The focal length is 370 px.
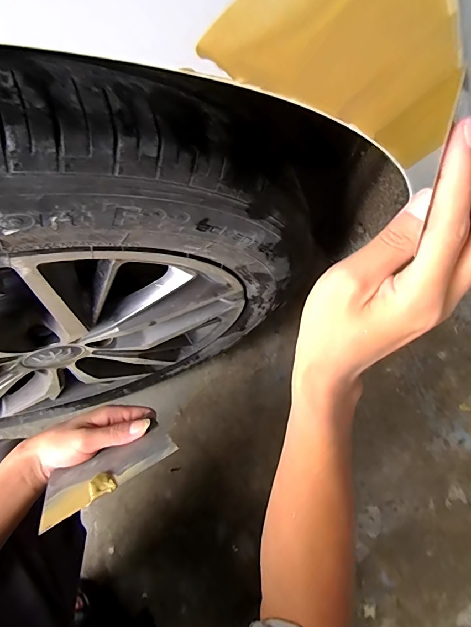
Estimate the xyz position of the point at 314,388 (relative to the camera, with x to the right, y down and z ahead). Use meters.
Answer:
(0.049, 0.047, 0.232)

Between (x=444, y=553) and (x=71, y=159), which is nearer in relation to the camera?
(x=71, y=159)

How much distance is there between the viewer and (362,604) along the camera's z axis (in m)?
0.665

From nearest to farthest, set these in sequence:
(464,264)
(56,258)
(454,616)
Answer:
1. (464,264)
2. (56,258)
3. (454,616)

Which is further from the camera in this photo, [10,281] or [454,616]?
[454,616]

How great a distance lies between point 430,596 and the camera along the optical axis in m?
0.677

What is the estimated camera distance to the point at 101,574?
664 millimetres

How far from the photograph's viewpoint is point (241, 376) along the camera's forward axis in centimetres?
76.9

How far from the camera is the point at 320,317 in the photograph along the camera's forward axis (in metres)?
0.217

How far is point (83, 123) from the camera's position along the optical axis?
18.2 centimetres

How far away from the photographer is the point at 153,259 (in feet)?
0.978

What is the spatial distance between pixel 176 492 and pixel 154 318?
0.456m

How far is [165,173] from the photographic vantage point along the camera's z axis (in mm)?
214

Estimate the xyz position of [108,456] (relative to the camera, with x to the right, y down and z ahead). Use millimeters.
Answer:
(-123, 139, 360)

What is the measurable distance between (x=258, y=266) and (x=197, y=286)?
0.244ft

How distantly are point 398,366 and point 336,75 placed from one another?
729mm

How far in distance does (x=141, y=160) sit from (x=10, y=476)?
1.135 feet

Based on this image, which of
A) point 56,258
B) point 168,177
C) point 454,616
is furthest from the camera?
point 454,616

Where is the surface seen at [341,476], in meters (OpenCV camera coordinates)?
(0.072, 0.111, 0.254)

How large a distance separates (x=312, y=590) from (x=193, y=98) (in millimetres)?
346

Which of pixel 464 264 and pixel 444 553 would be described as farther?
pixel 444 553

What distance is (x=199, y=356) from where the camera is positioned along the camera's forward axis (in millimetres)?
646

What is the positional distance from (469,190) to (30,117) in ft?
0.649
